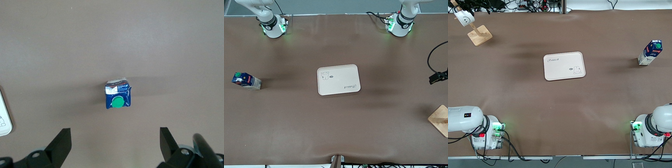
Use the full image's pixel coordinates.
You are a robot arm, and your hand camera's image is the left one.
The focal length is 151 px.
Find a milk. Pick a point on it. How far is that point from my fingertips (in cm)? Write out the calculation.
Where the fingertips would meet: pixel (115, 130), depth ≈ 16.4 cm
Milk: pixel (117, 94), depth ≈ 41.3 cm
Ahead = object depth − fingertip depth = 41.3 − 16.4 = 24.9 cm
Right of the fingertips ≈ -0.9 cm
Down from the fingertips ≈ -0.7 cm
Total distance = √(ahead² + right² + down²) = √(24.9² + (-0.9)² + (-0.7)²) = 24.9 cm
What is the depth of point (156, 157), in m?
0.66
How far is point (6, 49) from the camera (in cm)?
58.5
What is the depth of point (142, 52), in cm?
59.8
